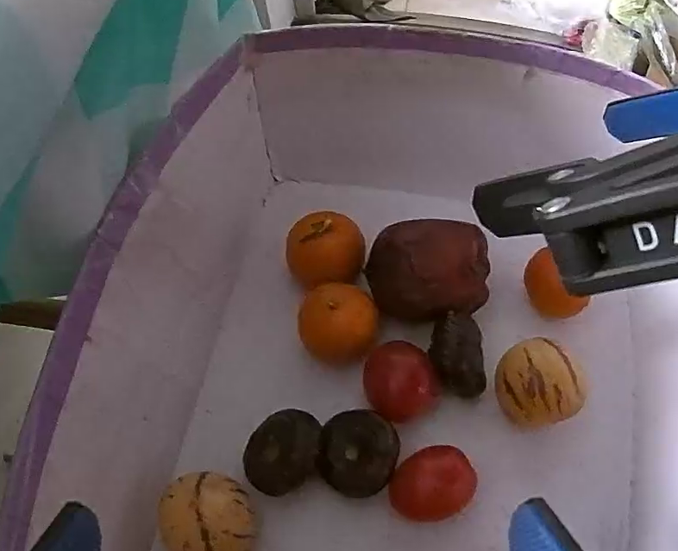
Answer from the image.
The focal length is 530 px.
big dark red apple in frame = Yes
